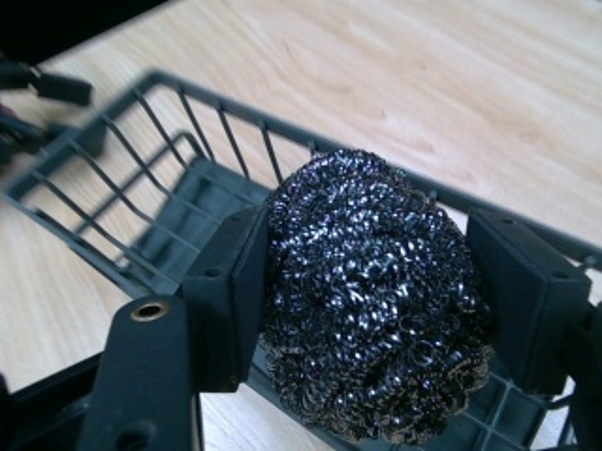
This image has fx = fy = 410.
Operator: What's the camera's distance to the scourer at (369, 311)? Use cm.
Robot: Roughly 7.8 cm
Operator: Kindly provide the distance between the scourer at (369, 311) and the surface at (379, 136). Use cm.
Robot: Roughly 24.1 cm
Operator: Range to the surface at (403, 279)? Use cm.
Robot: Roughly 8.0 cm
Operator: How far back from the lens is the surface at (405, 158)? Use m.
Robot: Roughly 0.284 m
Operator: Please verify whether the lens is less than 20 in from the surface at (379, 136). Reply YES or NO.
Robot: YES
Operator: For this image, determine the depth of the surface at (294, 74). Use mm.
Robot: Roughly 354 mm
